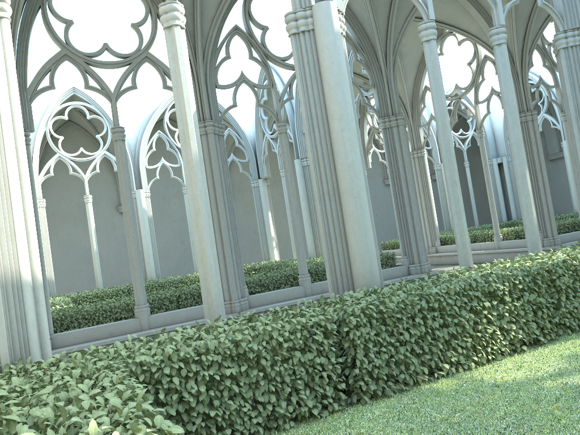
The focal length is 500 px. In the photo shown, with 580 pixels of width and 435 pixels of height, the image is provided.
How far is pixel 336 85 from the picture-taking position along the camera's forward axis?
543 centimetres

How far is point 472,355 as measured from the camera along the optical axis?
483 centimetres

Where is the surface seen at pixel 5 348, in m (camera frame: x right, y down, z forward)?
(-2.17, 1.00, 3.85)

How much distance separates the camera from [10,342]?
153 inches

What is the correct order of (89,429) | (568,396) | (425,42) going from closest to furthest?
(89,429)
(568,396)
(425,42)

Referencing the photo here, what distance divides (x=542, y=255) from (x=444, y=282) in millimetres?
2271

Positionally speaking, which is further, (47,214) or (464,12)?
(47,214)

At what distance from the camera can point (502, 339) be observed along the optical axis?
4962 millimetres

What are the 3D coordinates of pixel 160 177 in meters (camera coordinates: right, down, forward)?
(-5.69, -1.75, 22.07)

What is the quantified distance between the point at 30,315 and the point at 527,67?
13815 mm

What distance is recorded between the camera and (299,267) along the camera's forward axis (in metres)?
10.5

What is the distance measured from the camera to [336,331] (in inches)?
186

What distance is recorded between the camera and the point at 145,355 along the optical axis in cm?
352

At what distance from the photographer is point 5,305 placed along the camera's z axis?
3.91 metres

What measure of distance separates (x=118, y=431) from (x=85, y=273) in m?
20.0

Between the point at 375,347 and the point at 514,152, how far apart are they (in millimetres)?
4038

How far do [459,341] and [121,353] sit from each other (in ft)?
9.98

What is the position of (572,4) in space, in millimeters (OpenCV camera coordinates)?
(4255, -3213, 7569)

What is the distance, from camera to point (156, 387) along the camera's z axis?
12.1 feet

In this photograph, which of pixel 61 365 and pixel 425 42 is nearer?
pixel 61 365

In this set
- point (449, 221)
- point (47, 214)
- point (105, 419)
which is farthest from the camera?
point (449, 221)

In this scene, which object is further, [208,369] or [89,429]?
[208,369]

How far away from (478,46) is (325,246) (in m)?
12.3
